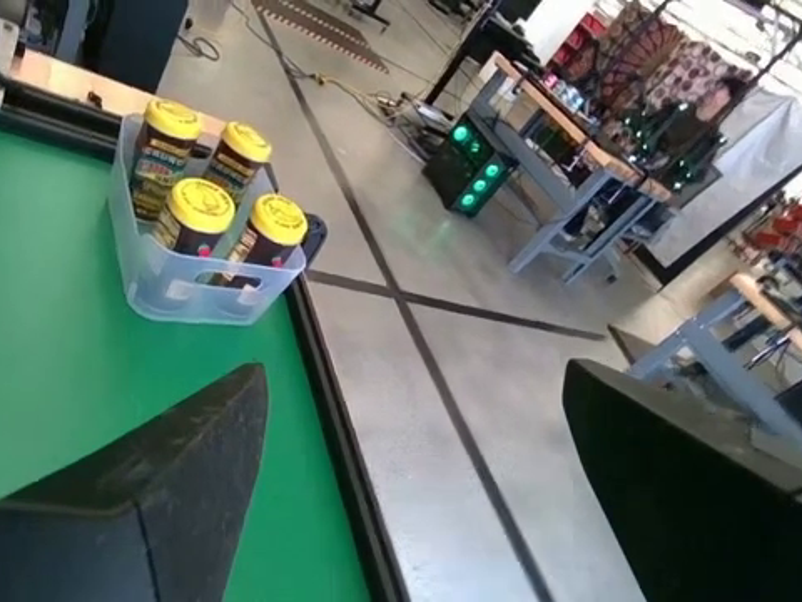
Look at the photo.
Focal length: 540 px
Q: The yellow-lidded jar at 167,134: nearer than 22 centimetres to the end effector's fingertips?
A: no
